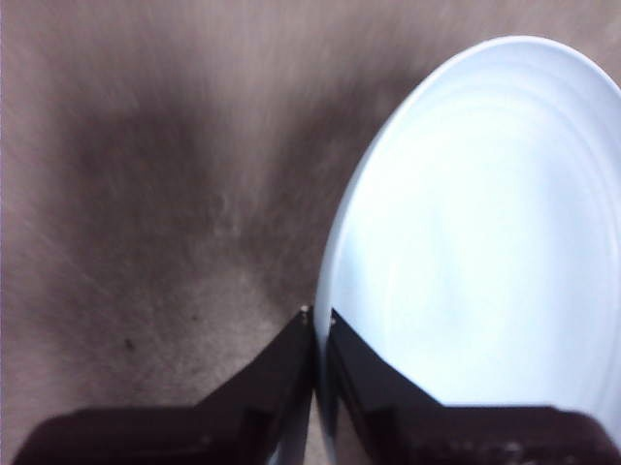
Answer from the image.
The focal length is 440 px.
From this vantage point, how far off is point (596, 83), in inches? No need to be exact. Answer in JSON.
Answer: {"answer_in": 7}
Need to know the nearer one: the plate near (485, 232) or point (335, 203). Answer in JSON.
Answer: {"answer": "plate near (485, 232)"}
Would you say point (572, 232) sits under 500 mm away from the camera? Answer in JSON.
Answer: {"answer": true}
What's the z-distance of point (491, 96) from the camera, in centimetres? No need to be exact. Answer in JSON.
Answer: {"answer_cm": 17}
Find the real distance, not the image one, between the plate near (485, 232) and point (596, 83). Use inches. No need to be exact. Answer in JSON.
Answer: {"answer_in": 3}
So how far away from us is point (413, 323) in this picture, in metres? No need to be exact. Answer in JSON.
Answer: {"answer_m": 0.17}
